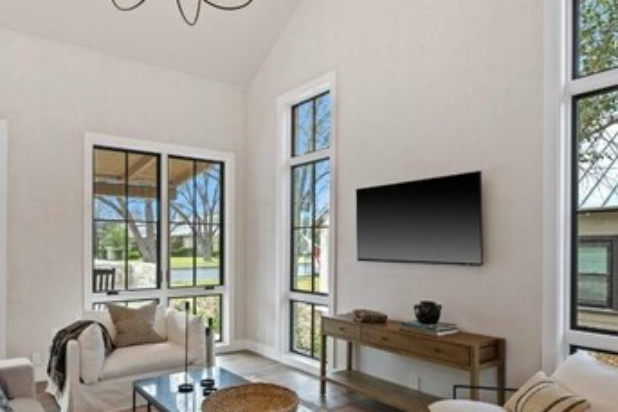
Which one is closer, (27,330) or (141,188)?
(27,330)

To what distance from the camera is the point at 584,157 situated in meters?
3.09

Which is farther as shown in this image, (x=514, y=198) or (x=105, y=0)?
(x=105, y=0)

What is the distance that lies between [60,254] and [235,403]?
283 cm

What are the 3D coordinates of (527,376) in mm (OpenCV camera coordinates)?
(1366, 1109, 3033)

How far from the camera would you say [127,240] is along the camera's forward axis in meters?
4.74

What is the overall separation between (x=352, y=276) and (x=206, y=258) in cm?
193

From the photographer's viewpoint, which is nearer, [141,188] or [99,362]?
[99,362]

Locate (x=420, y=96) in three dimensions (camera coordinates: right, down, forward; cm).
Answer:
(84, -84, 387)

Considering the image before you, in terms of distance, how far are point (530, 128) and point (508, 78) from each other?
0.39m

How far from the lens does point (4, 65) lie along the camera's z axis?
409 centimetres

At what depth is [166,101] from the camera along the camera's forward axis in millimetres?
5114

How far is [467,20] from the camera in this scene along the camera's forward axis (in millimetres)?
3613

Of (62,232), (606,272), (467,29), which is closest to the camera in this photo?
(606,272)

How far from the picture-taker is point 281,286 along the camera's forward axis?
16.7ft

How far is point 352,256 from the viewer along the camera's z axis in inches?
170

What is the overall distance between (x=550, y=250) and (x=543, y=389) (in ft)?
3.26

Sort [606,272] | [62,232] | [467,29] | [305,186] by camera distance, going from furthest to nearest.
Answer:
[305,186], [62,232], [467,29], [606,272]

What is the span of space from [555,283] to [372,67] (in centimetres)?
233

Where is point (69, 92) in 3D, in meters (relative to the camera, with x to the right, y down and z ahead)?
(-2.37, -1.09, 4.44)

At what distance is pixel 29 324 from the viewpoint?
3.98 metres

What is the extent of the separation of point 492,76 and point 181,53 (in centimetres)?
316

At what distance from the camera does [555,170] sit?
3.06 meters
